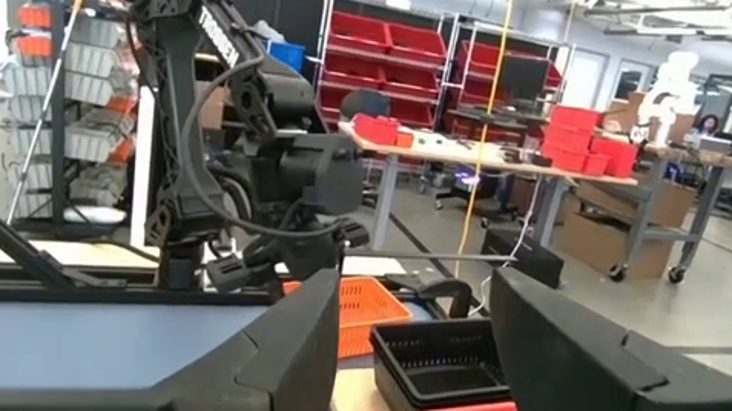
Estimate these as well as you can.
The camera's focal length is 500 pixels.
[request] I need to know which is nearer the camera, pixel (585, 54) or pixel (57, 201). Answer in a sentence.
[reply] Pixel (57, 201) is closest.
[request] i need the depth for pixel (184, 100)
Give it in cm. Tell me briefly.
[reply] Roughly 62 cm.
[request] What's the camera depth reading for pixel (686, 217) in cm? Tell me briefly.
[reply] About 350 cm.
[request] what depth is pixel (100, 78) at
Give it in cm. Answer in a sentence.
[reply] Its depth is about 234 cm.
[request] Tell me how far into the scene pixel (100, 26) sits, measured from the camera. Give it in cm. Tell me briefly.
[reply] Roughly 234 cm from the viewpoint.
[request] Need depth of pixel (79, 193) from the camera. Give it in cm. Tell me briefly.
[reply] About 257 cm from the camera.
